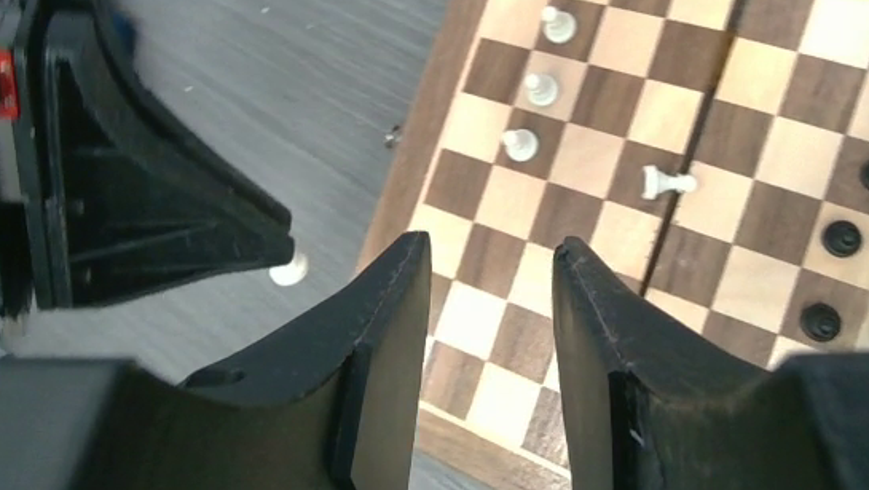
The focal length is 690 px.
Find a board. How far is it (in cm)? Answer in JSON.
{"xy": [839, 5], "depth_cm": 30.9}
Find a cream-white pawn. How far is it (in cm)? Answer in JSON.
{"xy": [520, 141], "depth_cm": 33.3}
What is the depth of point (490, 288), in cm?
33.8
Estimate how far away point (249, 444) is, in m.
0.047
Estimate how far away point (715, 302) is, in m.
0.305
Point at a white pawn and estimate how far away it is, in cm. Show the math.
Location: (660, 182)
Edge pixels: (644, 182), (697, 182)
Size in the image = 697 - 644 = 53 px
True size ~ 2.5 cm
Distance from the camera = focal length * true size / size in the image = 690 * 2.5 / 53 = 32.5 cm
